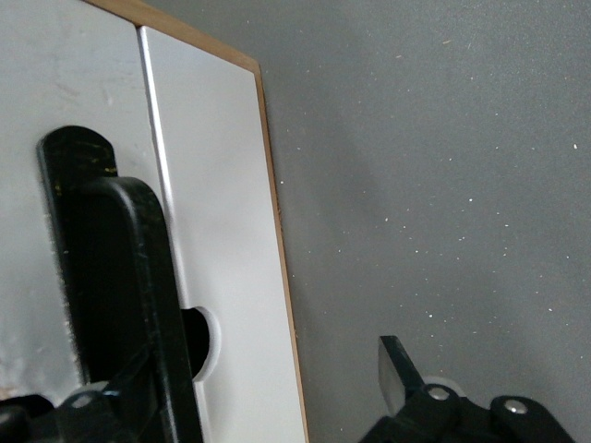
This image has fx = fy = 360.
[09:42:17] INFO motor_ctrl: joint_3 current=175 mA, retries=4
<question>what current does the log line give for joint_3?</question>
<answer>the log line gives a current of 175 mA for joint_3.</answer>
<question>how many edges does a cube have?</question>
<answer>twelve edges</answer>
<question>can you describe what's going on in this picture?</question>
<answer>a robot's black gripper fingers reach in from the bottom of the view. on the left there's a silvery-white panel with a brown edge and a round cutout, and the rest is a grey surface dotted with little white specks.</answer>
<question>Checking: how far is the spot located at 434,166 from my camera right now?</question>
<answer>0.230 m.</answer>
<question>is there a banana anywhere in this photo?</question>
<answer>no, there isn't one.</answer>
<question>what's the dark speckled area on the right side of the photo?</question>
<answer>it looks like a plain grey surface with small white specks scattered over it.</answer>
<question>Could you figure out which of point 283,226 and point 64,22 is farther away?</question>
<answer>Point 283,226.</answer>
